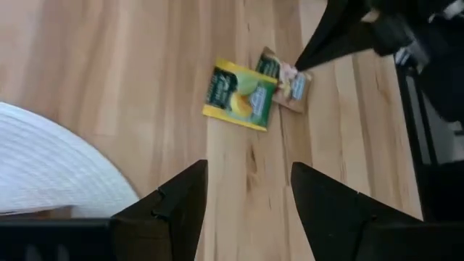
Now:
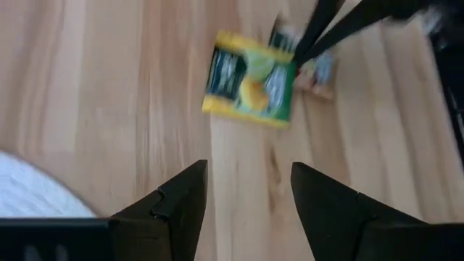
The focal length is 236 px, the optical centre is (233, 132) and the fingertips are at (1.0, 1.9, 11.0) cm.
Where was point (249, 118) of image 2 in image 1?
[236, 122]
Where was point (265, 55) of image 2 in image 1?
[252, 76]
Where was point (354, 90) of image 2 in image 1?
[323, 106]
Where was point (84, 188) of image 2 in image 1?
[120, 162]
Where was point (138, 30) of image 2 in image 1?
[162, 55]
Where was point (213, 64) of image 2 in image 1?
[212, 81]
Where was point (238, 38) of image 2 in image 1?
[232, 63]
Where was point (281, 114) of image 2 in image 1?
[261, 121]
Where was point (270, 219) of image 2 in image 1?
[246, 199]
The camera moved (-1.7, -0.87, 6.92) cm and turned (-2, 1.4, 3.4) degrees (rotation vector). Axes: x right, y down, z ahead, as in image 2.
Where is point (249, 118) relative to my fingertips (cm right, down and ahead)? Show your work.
Match in image 1: (236, 122)
Lens distortion: small
With the camera's turn undone = (236, 122) rotated by (2, -1.4, -3.4) degrees = (229, 114)
Disparity in x = 229 − 249 = -20 px
Pixels from centre = 229 − 233 = -4 px
Depth = (focal length × move right − pixels from centre × move ahead) / disparity = (236 × (-1.7) − (-4) × 6.92) / (-20) = (-401.2 − (-27.68)) / (-20) = -373.52 / (-20) = 18.7 cm
Right of the camera = (x − centre x) × depth / focal length = (249 − 233) × 18.7 / 236 = 1.3 cm
Down from the camera = (y − centre y) × depth / focal length = (118 − 132) × 18.7 / 236 = -1.1 cm
From the fingertips = (right, down, depth) − fingertips = (1.3, -1.1, 18.7) − (1.0, 1.9, 11.0) = (0.3, -3.0, 7.7) cm
Would closing now pinch that exact spot? no
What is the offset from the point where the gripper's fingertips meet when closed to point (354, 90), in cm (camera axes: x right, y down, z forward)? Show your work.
Match in image 1: (323, 106)
Lens distortion: small
With the camera's turn undone = (323, 106) rotated by (2, -1.4, -3.4) degrees = (315, 93)
Disparity in x = 315 − 354 = -39 px
Pixels from centre = 315 − 233 = 82 px
Depth = (focal length × move right − pixels from centre × move ahead) / disparity = (236 × (-1.7) − 82 × 6.92) / (-39) = (-401.2 − 567.44) / (-39) = -968.64 / (-39) = 24.8 cm
Right of the camera = (x − centre x) × depth / focal length = (354 − 233) × 24.8 / 236 = 12.7 cm
Down from the camera = (y − centre y) × depth / focal length = (90 − 132) × 24.8 / 236 = -4.4 cm
From the fingertips = (right, down, depth) − fingertips = (12.7, -4.4, 24.8) − (1.0, 1.9, 11.0) = (11.7, -6.3, 13.8) cm
Would closing now pinch that exact spot? no
